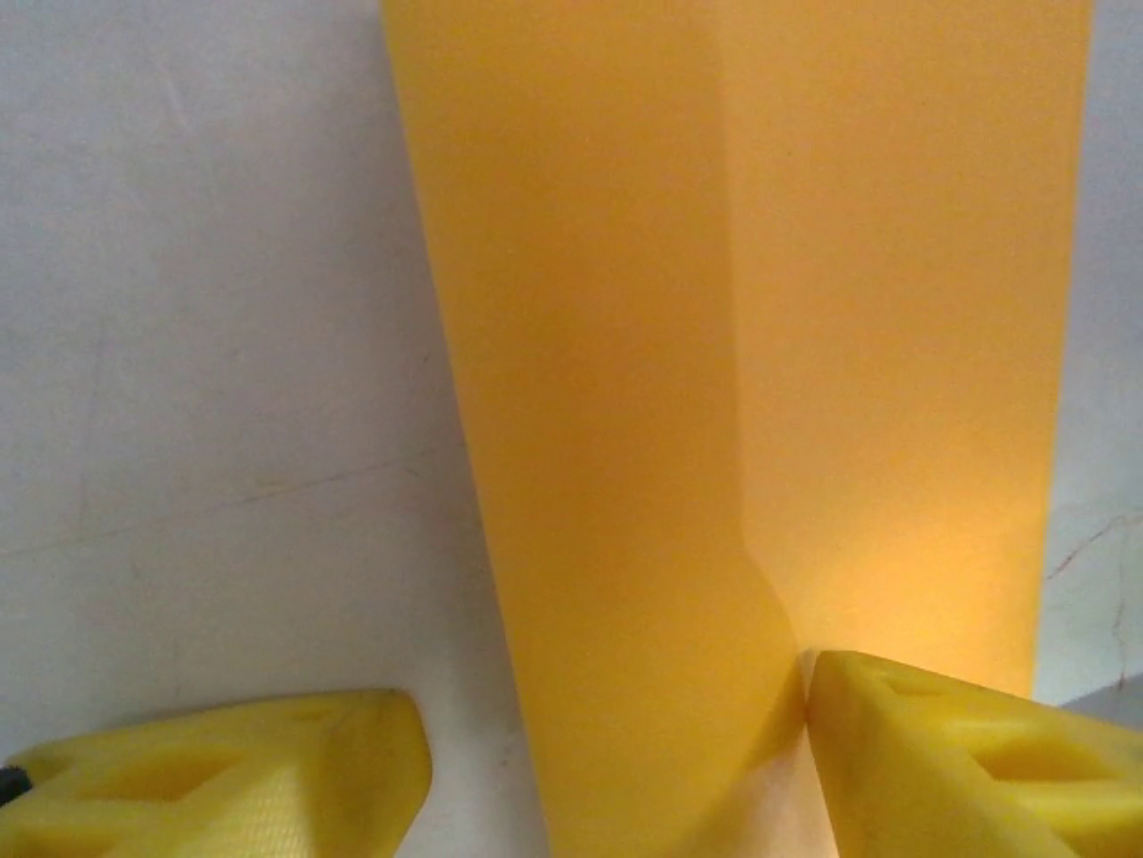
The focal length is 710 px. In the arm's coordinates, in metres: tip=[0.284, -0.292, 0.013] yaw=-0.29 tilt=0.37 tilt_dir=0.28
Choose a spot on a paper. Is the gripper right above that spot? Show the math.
Paper: at (750, 358)
Going straight down, the gripper lands at: (583, 687)
Offset right in the picture: about 0.023 m
Offset up in the picture: about 0.043 m
Picture right, in the arm's axes = (cos(yaw), sin(yaw)) = (cos(-0.29), sin(-0.29)) = (0.958, -0.286)
Picture up, in the arm's axes = (-sin(yaw), cos(yaw)) = (0.286, 0.958)
Move = offset right * picture right + offset up * picture up = 0.023 * (0.958, -0.286) + 0.043 * (0.286, 0.958) = (0.034, 0.035) m
New position = tip + move = (0.284, -0.292) + (0.034, 0.035) = (0.318, -0.257) m
Distance to move = sqrt(0.034^2 + 0.035^2) = 0.049 m
Lined up (within 0.02 m)? 0.049 >= 0.02, so no
